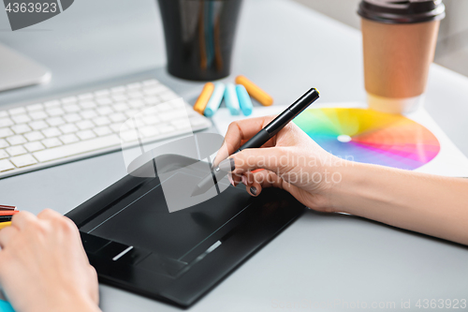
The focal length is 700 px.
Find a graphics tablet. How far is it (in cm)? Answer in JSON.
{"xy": [177, 236], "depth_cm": 60.0}
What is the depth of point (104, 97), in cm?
80.7
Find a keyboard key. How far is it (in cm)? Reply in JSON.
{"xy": [77, 148], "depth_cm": 71.5}
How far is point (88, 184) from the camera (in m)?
0.68
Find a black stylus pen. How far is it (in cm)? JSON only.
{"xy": [261, 137], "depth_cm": 65.5}
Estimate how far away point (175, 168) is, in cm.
67.6
